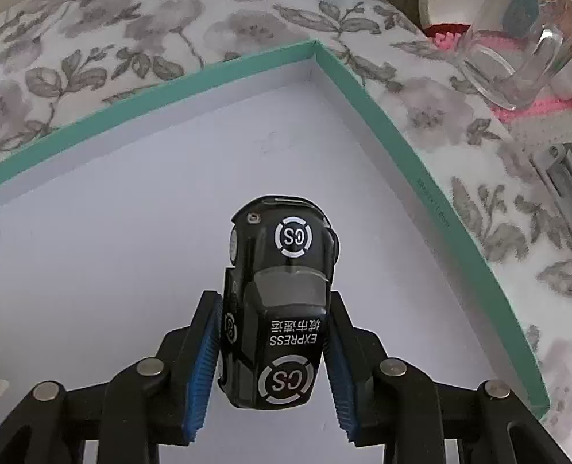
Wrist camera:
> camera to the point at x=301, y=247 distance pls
10.0 cm
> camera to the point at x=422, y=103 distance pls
20.8 cm
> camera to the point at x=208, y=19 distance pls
23.4 cm
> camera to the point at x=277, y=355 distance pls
9.5 cm
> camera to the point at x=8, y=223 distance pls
16.1 cm
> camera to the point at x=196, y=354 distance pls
8.3 cm
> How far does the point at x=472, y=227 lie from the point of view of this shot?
17.5 cm
